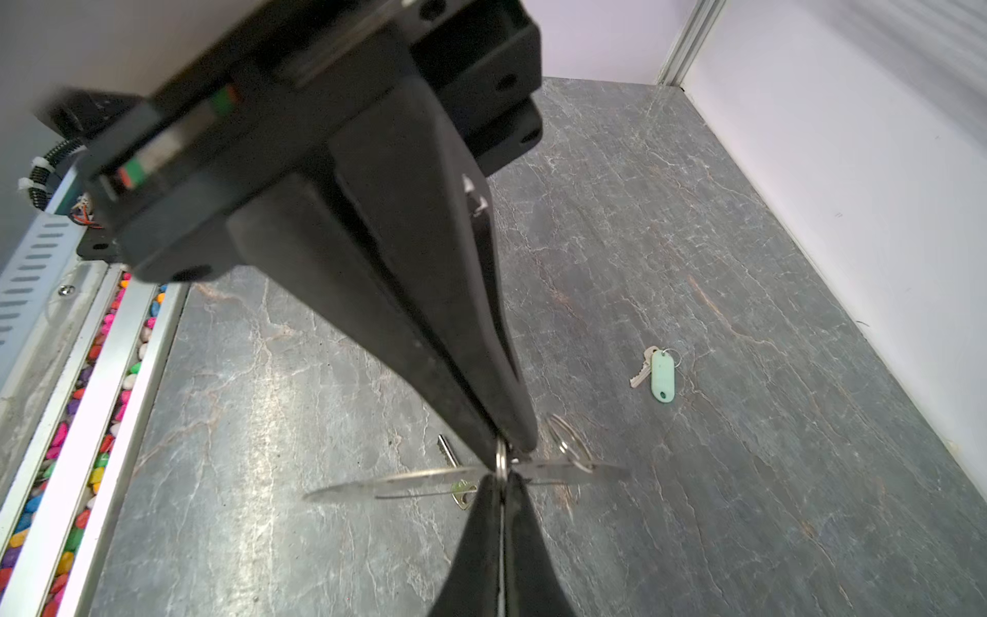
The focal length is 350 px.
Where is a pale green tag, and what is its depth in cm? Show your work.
Pixel: (663, 363)
Opposite edges: (662, 351), (662, 402)
Span in pixels = 402 - 351 = 51 px
Physical span ≈ 4.7 cm
Depth = focal length * physical span / span in pixels = 350 * 4.7 / 51 = 32.3 cm
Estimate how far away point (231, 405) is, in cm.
26.4
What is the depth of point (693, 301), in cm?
39.0
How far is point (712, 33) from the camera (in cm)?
60.4
